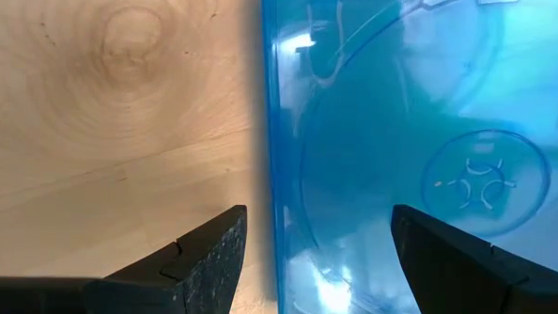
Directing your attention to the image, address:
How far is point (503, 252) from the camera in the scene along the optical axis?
6.7cm

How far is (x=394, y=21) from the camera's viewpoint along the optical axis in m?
0.11

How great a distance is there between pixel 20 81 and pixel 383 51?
0.11 m

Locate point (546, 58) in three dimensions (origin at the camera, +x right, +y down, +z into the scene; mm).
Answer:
(98, -36, 110)

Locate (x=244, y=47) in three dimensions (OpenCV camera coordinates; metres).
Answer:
(-0.012, -0.038, 0.108)

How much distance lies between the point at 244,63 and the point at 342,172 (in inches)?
2.19

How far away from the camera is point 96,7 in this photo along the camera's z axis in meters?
0.08

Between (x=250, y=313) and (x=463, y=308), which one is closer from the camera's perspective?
(x=463, y=308)

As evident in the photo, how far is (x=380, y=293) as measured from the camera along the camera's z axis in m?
0.13

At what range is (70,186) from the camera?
0.287 feet

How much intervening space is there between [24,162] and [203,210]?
5.4cm

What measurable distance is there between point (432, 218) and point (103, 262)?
10.4cm

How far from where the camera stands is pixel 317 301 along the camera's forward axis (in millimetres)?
134

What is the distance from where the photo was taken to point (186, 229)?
0.11 meters

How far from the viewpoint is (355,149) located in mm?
119

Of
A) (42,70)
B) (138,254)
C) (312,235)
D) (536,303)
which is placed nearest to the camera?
(536,303)

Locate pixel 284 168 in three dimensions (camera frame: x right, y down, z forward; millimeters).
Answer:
(2, 5, 122)

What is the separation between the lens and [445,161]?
0.12m

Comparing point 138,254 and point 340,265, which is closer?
point 138,254

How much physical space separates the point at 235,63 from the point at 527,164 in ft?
0.39

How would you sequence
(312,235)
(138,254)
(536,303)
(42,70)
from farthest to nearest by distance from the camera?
(312,235)
(138,254)
(42,70)
(536,303)

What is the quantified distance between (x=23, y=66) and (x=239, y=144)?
2.54 inches

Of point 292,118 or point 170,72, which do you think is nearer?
point 170,72
